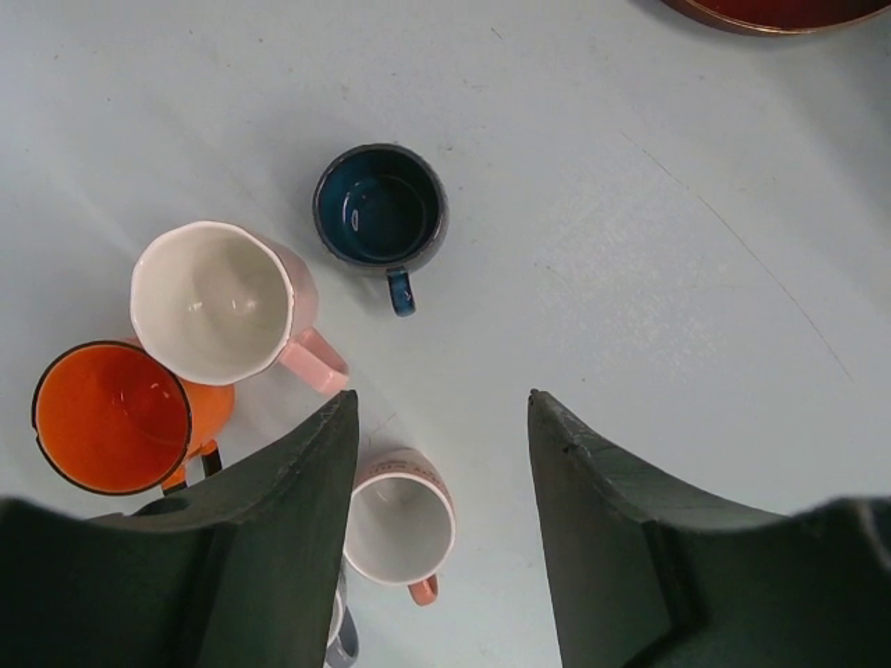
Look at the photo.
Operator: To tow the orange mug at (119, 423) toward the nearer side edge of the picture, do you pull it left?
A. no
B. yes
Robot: B
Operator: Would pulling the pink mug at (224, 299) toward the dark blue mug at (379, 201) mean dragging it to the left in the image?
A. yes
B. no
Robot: B
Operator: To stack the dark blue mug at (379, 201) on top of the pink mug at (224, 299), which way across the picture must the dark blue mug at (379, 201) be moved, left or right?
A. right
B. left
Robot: B
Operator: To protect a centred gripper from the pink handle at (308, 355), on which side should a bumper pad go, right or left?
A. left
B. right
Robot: A
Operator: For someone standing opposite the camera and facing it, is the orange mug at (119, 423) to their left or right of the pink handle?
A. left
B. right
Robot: B
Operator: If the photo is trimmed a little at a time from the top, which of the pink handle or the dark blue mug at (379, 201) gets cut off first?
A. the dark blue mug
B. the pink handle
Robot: A
